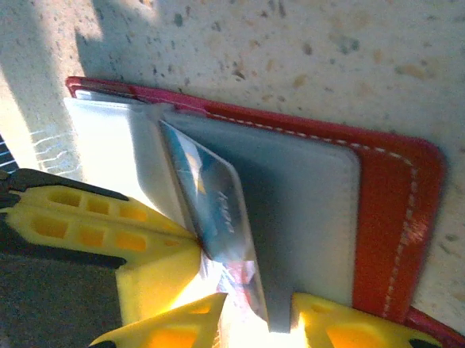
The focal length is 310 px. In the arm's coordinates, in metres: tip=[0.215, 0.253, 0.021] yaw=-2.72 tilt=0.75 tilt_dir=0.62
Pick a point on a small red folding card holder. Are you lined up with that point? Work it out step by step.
Small red folding card holder: pixel (402, 168)
Going straight down, the gripper lands at: (266, 301)
Gap right in the picture: about 0.025 m
Gap up in the picture: about 0.053 m
Picture right, in the arm's axes = (cos(yaw), sin(yaw)) = (cos(-2.72), sin(-2.72)) = (-0.912, -0.409)
Picture up, in the arm's axes = (-sin(yaw), cos(yaw)) = (0.409, -0.912)
Move = gap right * picture right + gap up * picture up = 0.025 * (-0.912, -0.409) + 0.053 * (0.409, -0.912) = (-0.001, -0.059) m
New position = tip + move = (0.215, 0.253) + (-0.001, -0.059) = (0.214, 0.194) m
Distance to move = sqrt((-0.001)^2 + (-0.059)^2) = 0.059 m
Lined up (within 0.02 m)? 0.059 >= 0.02, so no
